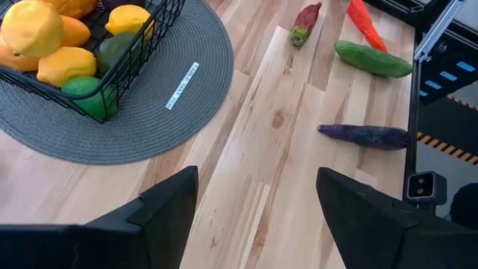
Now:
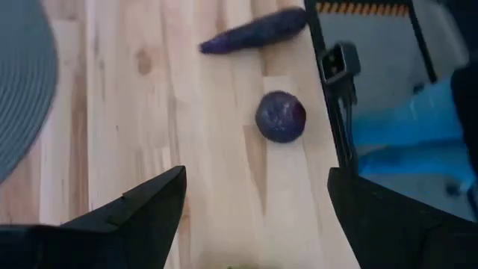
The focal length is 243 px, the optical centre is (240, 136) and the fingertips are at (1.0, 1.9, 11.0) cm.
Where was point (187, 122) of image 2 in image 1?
[290, 175]
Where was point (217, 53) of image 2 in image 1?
[330, 136]
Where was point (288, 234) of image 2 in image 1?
out of view
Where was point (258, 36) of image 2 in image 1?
[366, 139]
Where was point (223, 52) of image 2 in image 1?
[334, 137]
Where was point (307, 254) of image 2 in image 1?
out of view
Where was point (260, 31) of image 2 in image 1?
[369, 135]
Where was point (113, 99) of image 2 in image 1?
[249, 133]
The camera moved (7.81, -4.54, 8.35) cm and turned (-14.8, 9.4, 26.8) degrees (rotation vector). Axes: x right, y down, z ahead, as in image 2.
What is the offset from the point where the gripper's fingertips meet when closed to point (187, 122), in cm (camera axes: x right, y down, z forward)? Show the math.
Match in image 1: (290, 175)
Lens distortion: small
Without the rotation = (290, 175) rotated by (14.8, -9.4, -26.8) degrees = (248, 97)
Parallax in x = 248 - 187 = 61 px
Pixels from centre = 248 - 240 = 8 px
Depth = (focal length · move right - pixels from centre · move ahead) / parallax = (243 · 7.81 - 8 · 8.35) / 61 = (1897.83 - 66.8) / 61 = 1831.03 / 61 = 30.0 cm
Right of the camera = (x - centre x) · depth / focal length = (187 - 240) · 30.0 / 243 = -6.5 cm
Down from the camera = (y - centre y) · depth / focal length = (122 - 136) · 30.0 / 243 = -1.7 cm
Offset = (right, down, depth) - fingertips = (-6.5, -1.7, 30.0) - (1.0, 1.9, 11.0) = (-7.5, -3.6, 19.0) cm
Between the fingers? no
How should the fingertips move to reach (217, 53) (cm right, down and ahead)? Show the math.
Match in image 1: (330, 136)
Lens distortion: small
Without the rotation = (330, 136) rotated by (14.8, -9.4, -26.8) degrees = (267, 43)
Parallax in x = 267 - 217 = 50 px
Pixels from centre = 267 - 240 = 27 px
Depth = (focal length · move right - pixels from centre · move ahead) / parallax = (243 · 7.81 - 27 · 8.35) / 50 = (1897.83 - 225.45) / 50 = 1672.38 / 50 = 33.4 cm
Right of the camera = (x - centre x) · depth / focal length = (217 - 240) · 33.4 / 243 = -3.2 cm
Down from the camera = (y - centre y) · depth / focal length = (53 - 136) · 33.4 / 243 = -11.4 cm
Offset = (right, down, depth) - fingertips = (-3.2, -11.4, 33.4) - (1.0, 1.9, 11.0) = (-4.2, -13.3, 22.4) cm
Between the fingers? no
